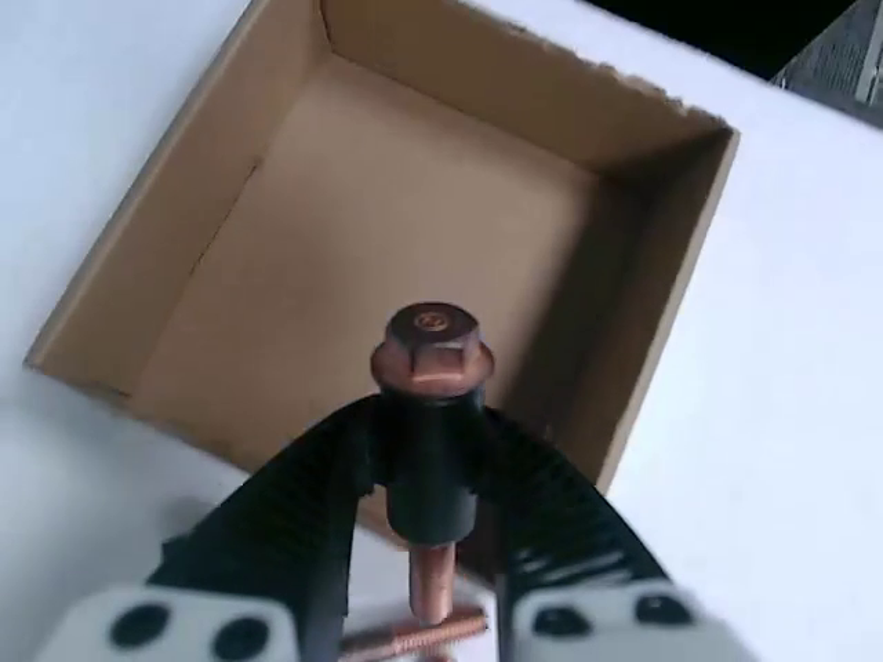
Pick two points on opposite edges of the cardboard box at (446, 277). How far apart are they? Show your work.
True size ≈ 15.9 cm
Edges: (158, 145), (654, 372)
Apparent size = √((654 - 158)² + (372 - 145)²) = 545 px
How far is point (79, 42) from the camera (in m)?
0.25
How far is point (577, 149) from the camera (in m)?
0.24
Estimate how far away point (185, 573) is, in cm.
8.3
